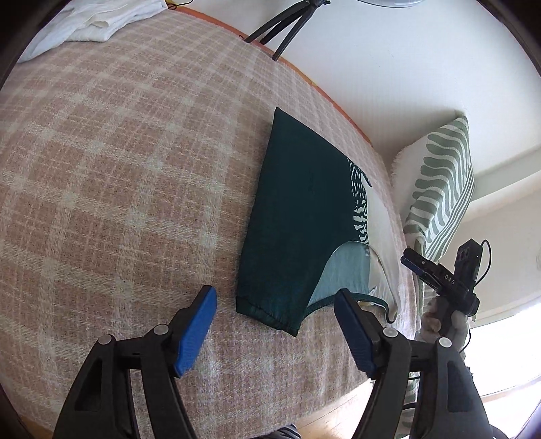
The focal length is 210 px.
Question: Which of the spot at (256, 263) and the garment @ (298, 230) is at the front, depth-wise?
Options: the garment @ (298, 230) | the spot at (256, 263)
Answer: the spot at (256, 263)

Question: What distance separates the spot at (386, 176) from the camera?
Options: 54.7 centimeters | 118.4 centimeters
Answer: 54.7 centimeters

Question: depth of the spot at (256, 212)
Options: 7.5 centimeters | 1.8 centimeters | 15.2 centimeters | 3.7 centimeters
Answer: 15.2 centimeters

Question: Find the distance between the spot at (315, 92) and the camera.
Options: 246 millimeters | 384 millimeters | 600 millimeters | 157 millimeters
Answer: 384 millimeters

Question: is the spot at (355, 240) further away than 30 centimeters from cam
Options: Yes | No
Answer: No

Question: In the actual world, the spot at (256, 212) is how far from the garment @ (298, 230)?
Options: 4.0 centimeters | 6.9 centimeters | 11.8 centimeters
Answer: 4.0 centimeters

